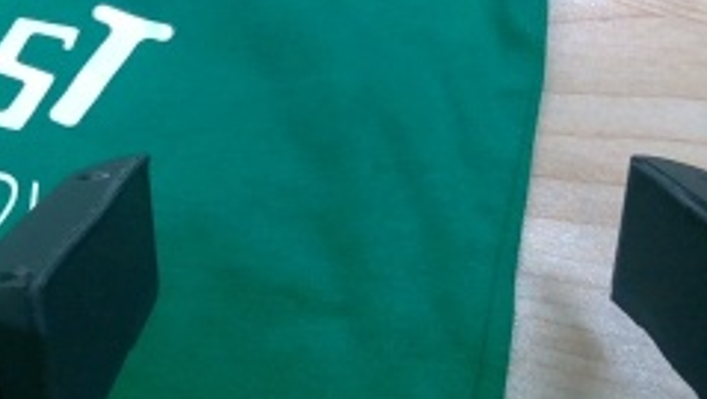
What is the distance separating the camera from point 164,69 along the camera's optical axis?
0.438 ft

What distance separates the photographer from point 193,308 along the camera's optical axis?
0.373ft

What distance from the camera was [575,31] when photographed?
14.2 centimetres

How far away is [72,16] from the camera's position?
139 mm

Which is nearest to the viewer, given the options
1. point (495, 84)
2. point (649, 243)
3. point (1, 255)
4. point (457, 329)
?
point (1, 255)

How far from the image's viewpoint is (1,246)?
68 millimetres

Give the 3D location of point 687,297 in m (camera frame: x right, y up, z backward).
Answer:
(0.040, -0.012, -0.080)

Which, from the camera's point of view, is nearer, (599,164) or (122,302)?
(122,302)

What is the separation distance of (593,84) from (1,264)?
0.383 feet

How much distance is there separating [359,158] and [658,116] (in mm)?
63

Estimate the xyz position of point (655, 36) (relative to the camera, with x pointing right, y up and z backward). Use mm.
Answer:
(67, 36, -142)

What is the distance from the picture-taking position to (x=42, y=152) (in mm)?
125

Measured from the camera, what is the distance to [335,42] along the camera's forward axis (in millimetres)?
137

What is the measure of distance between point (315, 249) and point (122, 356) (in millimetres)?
44

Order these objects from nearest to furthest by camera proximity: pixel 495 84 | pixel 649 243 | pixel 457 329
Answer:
pixel 649 243 → pixel 457 329 → pixel 495 84

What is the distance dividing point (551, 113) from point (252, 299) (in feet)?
0.233

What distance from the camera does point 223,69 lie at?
0.134 metres

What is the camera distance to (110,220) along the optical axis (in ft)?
0.256

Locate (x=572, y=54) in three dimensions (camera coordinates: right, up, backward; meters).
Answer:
(0.048, 0.032, -0.140)

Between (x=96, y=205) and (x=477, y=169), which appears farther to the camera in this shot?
(x=477, y=169)

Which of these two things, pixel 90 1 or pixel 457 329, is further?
pixel 90 1
